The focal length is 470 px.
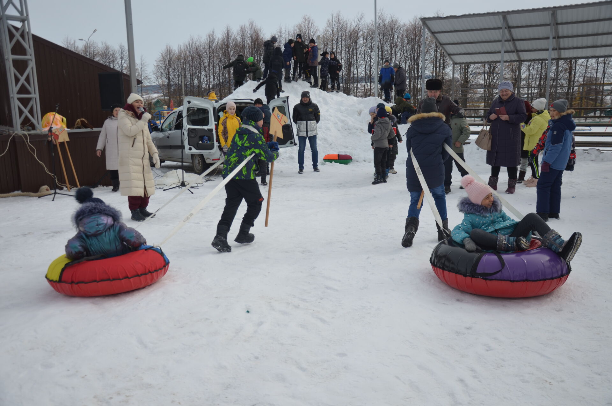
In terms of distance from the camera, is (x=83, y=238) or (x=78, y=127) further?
(x=78, y=127)

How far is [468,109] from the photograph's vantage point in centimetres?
1609

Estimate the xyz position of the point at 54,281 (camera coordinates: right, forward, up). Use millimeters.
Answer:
(-2199, 4066, -681)

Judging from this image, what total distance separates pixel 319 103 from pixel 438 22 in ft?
18.6

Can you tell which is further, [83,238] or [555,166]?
[555,166]

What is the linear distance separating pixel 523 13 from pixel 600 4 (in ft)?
6.02

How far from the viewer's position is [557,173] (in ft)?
21.2

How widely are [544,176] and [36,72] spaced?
11079 mm

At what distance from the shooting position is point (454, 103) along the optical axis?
8.34 m

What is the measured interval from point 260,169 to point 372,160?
371 inches

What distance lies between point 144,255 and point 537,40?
15.3 metres

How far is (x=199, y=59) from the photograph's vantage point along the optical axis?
5078cm

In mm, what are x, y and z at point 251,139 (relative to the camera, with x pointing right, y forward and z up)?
(-654, 5602, 769)

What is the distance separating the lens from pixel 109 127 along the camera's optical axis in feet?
30.5

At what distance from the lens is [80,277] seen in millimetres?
4000

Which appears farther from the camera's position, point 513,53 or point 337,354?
point 513,53

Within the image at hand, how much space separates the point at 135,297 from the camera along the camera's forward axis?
4215 millimetres

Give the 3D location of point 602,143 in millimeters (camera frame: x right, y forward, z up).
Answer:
(8140, 12758, 1621)

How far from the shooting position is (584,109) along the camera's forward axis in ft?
48.9

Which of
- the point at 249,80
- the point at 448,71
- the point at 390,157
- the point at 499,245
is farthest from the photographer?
the point at 448,71

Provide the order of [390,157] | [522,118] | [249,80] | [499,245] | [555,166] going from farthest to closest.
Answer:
[249,80]
[390,157]
[522,118]
[555,166]
[499,245]

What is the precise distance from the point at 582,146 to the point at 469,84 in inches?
898

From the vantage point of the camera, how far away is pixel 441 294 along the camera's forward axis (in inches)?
165
